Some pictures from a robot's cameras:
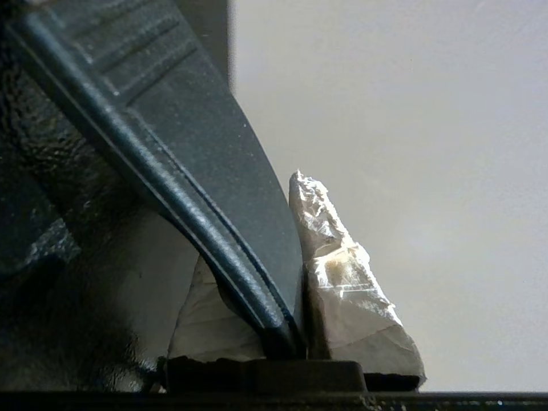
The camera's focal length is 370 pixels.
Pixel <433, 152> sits 358 millimetres from the camera.
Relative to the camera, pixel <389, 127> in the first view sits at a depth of 360 millimetres.
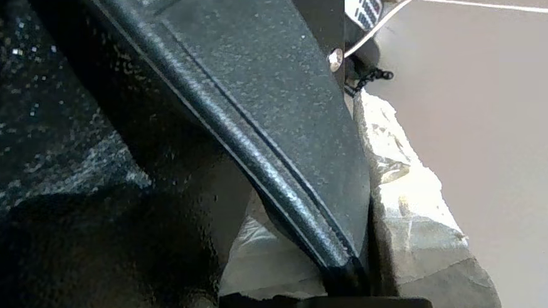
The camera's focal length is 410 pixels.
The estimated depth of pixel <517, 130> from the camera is 618 millimetres.
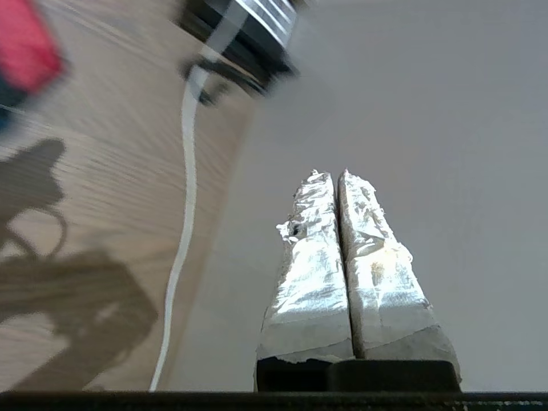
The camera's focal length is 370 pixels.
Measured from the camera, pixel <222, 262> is 764 millimetres away.
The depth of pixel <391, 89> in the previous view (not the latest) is 743 millimetres.
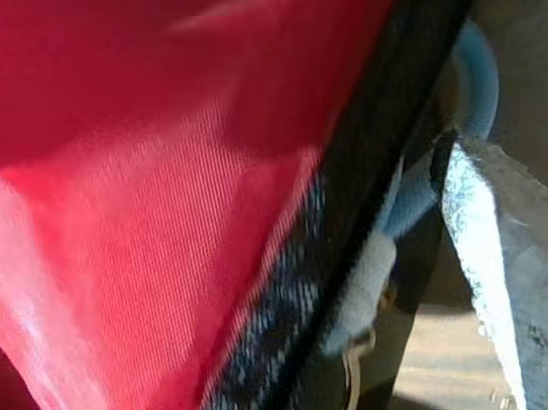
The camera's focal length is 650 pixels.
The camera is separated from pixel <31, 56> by 130 millimetres.
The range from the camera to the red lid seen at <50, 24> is 129 millimetres.
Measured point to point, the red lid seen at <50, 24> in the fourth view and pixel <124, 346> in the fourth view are 68 millimetres apart.
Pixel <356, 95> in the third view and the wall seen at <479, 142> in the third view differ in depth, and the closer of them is the wall seen at <479, 142> in the third view.
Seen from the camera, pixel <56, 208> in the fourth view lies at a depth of 128 millimetres.
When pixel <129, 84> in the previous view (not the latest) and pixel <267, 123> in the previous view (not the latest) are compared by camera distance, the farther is pixel <267, 123> in the previous view (not the latest).
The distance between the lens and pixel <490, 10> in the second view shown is 659 millimetres.
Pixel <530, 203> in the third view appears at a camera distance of 428 millimetres.
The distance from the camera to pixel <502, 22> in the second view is 646 millimetres.
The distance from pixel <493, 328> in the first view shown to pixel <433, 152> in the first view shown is 177 millimetres.
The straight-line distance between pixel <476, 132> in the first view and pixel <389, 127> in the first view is 76 millimetres.
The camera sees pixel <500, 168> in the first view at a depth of 352 millimetres.
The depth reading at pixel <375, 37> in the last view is 119 millimetres.
